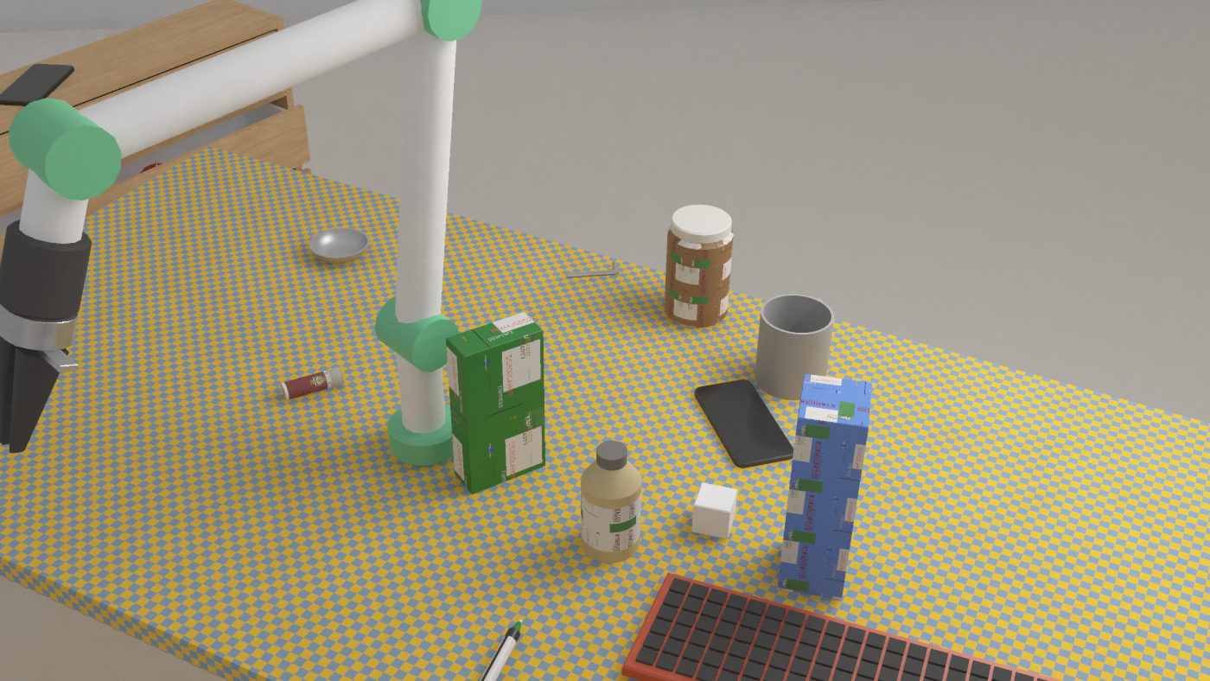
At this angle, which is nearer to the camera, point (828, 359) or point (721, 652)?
point (721, 652)

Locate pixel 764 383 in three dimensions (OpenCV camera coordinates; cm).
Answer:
(18.6, 5.0, 157.5)

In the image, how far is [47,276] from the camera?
105.4 cm

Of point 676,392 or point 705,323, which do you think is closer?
point 676,392

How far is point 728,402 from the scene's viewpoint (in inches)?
61.02

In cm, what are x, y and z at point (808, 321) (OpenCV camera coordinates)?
(24.1, -2.3, 159.6)

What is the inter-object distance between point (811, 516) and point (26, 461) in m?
0.845

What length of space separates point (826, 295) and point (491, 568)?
5.754 feet

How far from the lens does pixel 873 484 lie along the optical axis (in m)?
1.447

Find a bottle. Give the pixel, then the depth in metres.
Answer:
(610, 505), 1.300 metres

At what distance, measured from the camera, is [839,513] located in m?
1.245

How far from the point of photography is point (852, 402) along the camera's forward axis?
121.4 cm

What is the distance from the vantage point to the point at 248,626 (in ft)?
4.157

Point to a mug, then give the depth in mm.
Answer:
(791, 348), 1528 mm

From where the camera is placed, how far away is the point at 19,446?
1.126 metres

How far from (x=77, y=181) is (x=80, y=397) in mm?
590

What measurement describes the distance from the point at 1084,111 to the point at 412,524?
115.51 inches

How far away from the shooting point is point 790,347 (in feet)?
5.012
